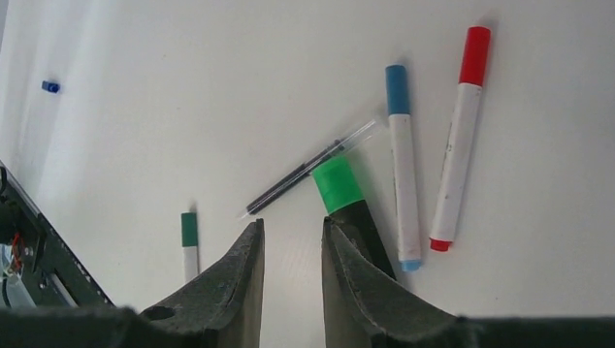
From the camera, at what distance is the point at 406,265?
0.245 meters

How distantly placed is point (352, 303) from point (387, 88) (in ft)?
0.648

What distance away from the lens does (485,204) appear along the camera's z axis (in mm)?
226

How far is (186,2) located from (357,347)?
40.3cm

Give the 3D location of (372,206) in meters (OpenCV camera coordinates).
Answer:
(0.041, 0.021, 0.267)

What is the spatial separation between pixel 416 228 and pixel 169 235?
0.252 meters

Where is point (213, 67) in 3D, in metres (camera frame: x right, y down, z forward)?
(-0.083, -0.094, 0.369)

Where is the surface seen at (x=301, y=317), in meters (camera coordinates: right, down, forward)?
(-0.005, 0.103, 0.298)

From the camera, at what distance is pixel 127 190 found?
17.73 inches

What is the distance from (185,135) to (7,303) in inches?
19.89

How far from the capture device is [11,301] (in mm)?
645

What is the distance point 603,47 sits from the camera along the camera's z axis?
0.198 meters

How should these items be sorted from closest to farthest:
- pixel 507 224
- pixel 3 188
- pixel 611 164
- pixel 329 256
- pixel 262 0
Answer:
pixel 329 256 → pixel 611 164 → pixel 507 224 → pixel 262 0 → pixel 3 188

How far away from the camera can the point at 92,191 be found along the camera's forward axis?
1.643 ft

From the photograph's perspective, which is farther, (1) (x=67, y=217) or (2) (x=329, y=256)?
(1) (x=67, y=217)

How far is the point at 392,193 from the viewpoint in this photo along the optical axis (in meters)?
0.260

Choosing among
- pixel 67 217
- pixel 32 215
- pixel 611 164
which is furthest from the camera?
pixel 32 215

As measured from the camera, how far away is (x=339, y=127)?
285 mm

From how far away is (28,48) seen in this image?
0.649 metres

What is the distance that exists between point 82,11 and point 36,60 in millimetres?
160

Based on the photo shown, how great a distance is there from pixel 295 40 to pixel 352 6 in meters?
0.051

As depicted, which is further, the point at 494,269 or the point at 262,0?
the point at 262,0

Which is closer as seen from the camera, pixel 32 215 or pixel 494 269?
pixel 494 269
